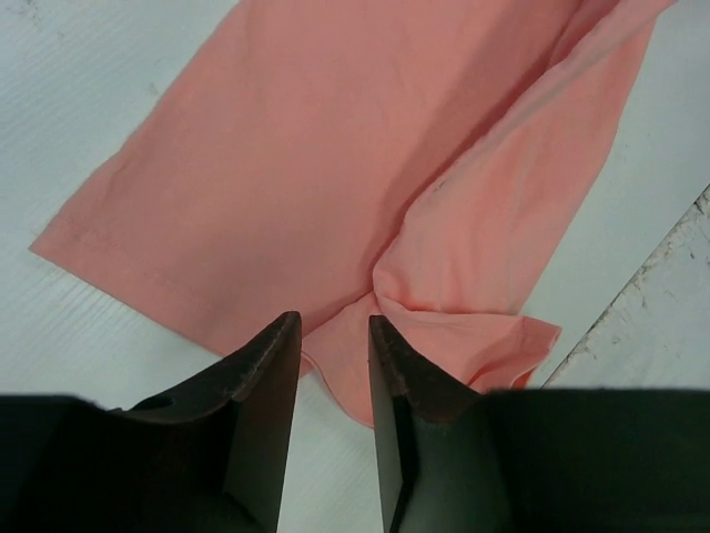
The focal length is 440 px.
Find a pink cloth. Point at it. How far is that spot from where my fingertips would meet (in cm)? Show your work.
Where the fingertips would meet: pixel (334, 322), depth: about 14.9 cm
Pink cloth: pixel (351, 160), depth: about 28.2 cm
Forward = object depth - fingertip depth = 28.2 - 14.9 = 13.3 cm
Right of the fingertips: about 0.6 cm
Down from the fingertips: about -9.0 cm
Distance = sqrt(forward^2 + right^2 + down^2) = sqrt(13.3^2 + 0.6^2 + (-9.0)^2) = 16.1 cm
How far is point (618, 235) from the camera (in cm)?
35.4
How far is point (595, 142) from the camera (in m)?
0.34
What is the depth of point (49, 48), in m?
0.23
